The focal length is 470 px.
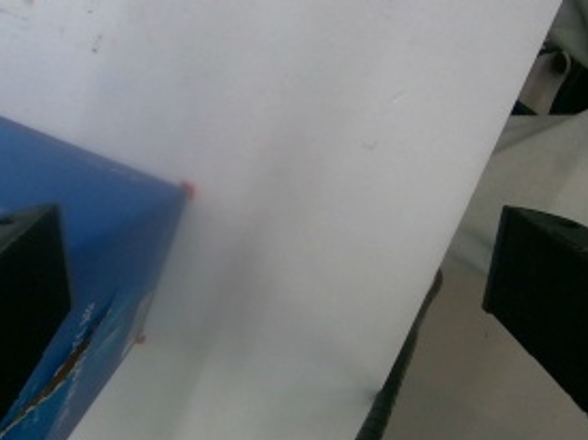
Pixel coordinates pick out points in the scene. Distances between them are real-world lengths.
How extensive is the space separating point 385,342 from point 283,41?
0.585ft

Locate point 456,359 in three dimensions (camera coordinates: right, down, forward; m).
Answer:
(0.326, 0.285, 1.005)

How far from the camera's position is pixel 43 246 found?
3.27 inches

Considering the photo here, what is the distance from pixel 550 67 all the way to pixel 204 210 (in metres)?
0.697

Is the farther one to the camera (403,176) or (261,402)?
(261,402)

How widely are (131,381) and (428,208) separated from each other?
0.204 metres

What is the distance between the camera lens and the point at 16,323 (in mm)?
74

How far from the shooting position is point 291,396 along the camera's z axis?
282 mm

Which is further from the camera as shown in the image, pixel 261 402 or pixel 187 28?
pixel 261 402

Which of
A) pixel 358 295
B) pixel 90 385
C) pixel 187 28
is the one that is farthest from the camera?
pixel 358 295

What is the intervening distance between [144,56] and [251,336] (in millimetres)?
171

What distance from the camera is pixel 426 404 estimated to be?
1018mm

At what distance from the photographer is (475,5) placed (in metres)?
0.247

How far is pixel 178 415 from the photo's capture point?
284mm

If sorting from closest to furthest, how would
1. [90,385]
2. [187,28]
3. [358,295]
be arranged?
[90,385] → [187,28] → [358,295]

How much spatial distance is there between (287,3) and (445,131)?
108 mm

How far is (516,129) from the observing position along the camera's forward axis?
42.7cm

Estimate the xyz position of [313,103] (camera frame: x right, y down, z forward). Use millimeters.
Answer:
(10, -63, 253)

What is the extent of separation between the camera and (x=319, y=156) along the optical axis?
10.15 inches

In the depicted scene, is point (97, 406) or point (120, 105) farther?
point (97, 406)

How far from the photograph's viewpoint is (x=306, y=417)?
0.285 metres

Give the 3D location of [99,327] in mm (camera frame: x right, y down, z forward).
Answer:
(-74, 41, 169)

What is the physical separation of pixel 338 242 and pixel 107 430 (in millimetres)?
188
